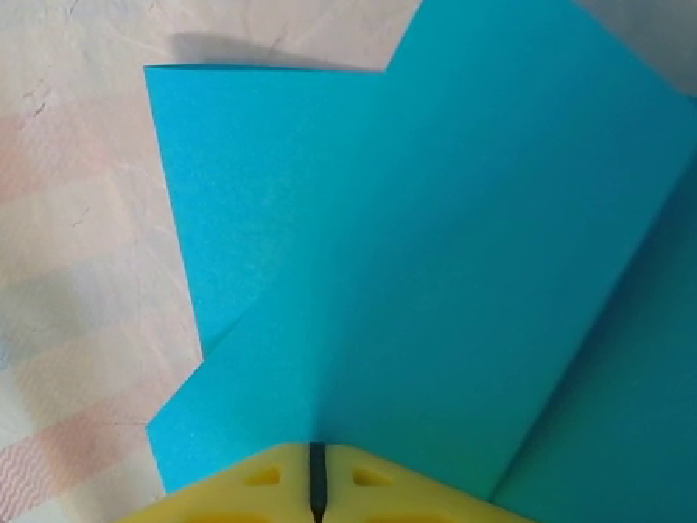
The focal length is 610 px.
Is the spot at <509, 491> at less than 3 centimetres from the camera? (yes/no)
no
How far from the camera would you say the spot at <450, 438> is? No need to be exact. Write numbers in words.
seven centimetres
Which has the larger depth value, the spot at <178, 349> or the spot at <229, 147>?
the spot at <178, 349>
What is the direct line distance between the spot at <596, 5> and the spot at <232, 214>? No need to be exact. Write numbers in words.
five centimetres
